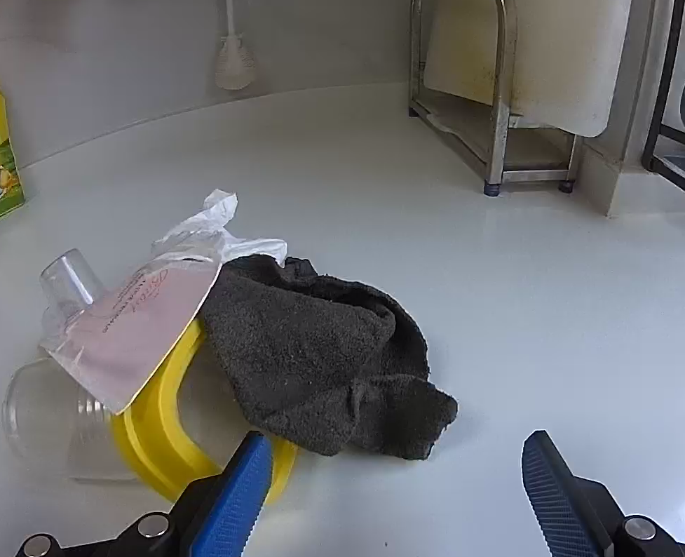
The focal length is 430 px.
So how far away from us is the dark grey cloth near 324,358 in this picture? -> 5.3 inches.
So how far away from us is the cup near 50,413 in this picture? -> 7.1 inches.
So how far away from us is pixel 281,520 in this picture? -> 5.4 inches.
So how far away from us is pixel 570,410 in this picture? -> 6.3 inches.
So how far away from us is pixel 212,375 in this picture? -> 7.6 inches.
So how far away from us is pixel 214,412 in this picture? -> 6.9 inches.
